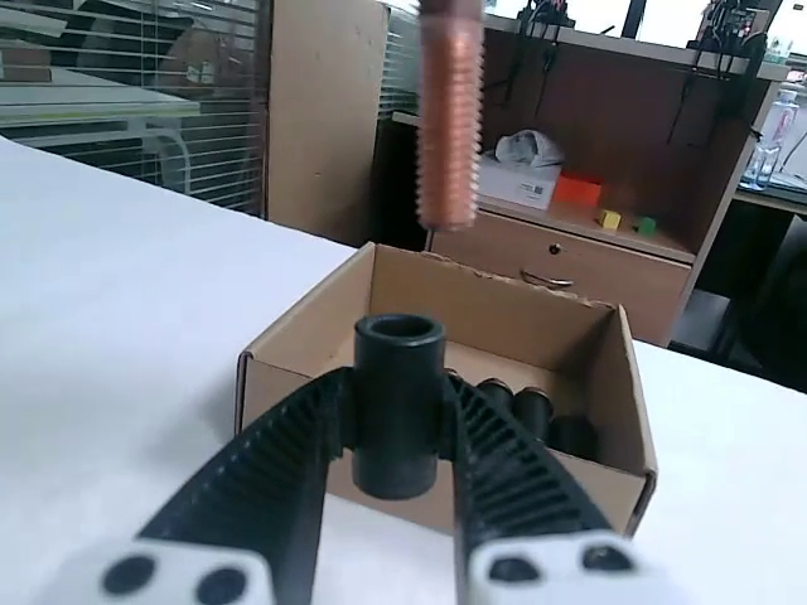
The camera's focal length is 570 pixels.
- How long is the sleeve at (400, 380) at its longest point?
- 42 mm.
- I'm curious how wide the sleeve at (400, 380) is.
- 19 mm.
